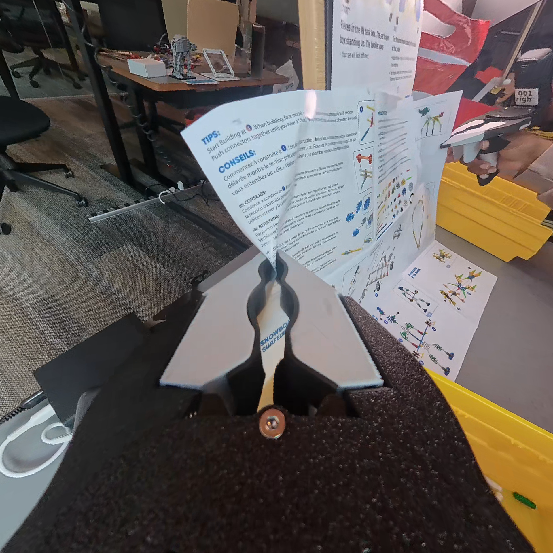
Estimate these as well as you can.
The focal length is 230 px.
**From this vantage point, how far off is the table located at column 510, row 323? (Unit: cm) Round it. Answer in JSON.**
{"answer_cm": 42}

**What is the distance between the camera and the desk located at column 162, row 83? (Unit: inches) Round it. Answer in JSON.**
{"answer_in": 46}

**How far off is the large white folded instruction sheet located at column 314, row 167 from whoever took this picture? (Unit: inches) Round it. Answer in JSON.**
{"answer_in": 6}

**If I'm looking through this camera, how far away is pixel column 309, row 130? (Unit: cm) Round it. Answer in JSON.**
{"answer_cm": 14}

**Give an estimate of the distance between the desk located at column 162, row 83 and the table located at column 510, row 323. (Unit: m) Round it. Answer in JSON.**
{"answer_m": 1.63}

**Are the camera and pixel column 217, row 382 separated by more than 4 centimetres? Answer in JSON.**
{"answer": true}

